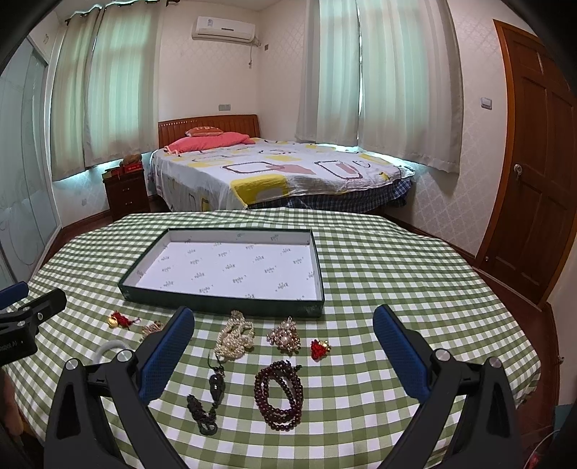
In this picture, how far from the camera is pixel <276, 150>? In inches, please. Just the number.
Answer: 60.8
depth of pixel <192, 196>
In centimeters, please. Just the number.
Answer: 95.9
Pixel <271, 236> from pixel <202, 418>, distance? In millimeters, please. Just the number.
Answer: 365
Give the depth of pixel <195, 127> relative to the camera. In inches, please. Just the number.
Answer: 82.1
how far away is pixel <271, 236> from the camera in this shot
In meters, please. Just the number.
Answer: 0.464
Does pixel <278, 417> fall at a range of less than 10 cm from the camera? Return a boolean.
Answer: False
